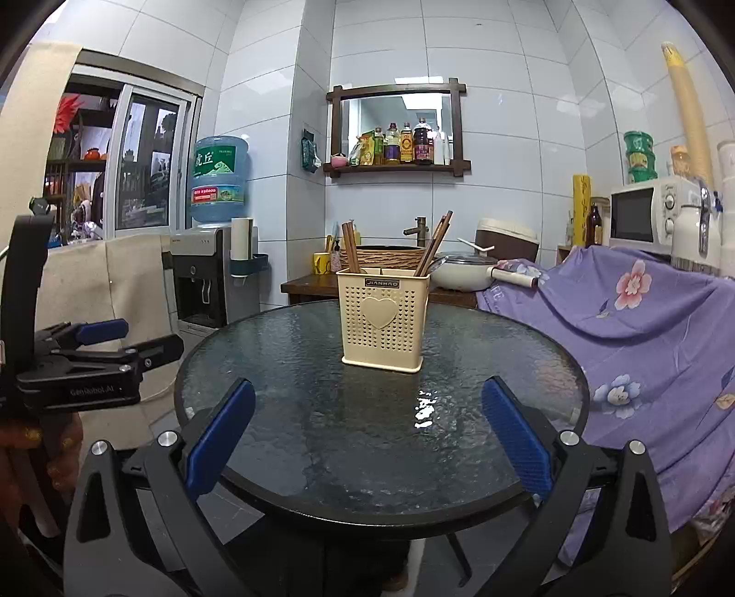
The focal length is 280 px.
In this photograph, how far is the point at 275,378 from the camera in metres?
0.415

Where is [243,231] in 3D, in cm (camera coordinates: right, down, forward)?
(-47.9, -25.3, 100.4)

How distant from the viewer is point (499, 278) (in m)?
0.934

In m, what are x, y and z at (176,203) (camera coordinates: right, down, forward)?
(-0.923, -0.448, 1.086)

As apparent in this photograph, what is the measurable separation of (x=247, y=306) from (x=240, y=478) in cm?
108.8

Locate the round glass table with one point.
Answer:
(322, 413)

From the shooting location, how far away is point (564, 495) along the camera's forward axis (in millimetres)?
44

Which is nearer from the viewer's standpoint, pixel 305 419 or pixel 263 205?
pixel 305 419

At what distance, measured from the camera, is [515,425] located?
0.083m

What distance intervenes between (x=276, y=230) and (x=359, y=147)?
0.620 m

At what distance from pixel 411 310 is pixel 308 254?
106.2 cm

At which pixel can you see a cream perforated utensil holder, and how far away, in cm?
(382, 322), 43.5 cm

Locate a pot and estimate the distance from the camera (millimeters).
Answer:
[464,271], 972 millimeters

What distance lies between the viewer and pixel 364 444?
0.280 meters

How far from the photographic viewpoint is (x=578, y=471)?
50mm

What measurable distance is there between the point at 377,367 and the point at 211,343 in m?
0.357

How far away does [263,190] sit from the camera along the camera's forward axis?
1.173 metres

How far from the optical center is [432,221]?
139.8 centimetres

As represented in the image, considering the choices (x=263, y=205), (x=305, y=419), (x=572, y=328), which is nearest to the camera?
(x=305, y=419)

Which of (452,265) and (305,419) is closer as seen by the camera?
(305,419)
